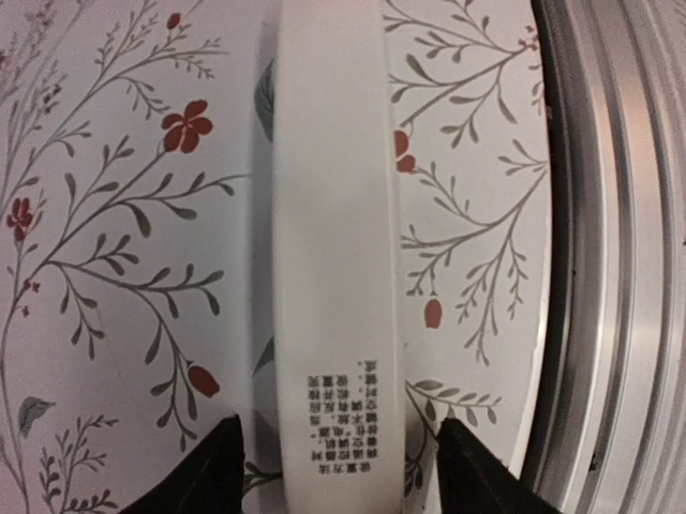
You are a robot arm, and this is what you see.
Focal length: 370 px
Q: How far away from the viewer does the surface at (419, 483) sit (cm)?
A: 10 cm.
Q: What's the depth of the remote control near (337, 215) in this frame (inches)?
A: 3 in.
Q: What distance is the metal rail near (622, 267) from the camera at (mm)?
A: 109 mm.
